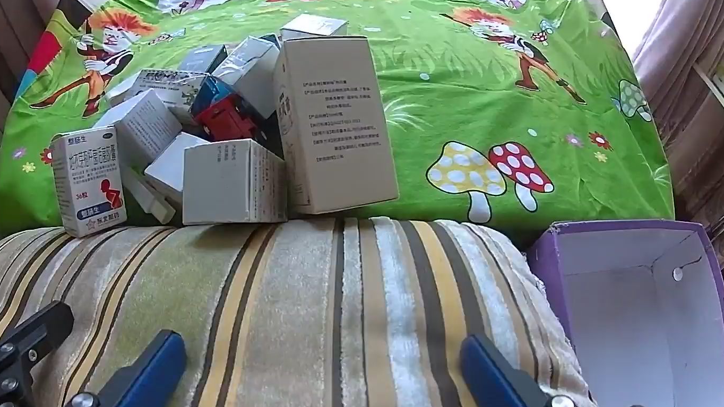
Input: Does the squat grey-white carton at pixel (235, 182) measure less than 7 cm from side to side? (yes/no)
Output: yes
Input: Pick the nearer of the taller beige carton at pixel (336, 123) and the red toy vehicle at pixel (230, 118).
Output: The closer one is the taller beige carton.
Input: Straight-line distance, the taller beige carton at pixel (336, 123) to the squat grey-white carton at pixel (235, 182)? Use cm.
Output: Just about 6.0 cm.
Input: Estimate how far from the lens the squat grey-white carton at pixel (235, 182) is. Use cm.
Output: 15.1 cm, roughly.
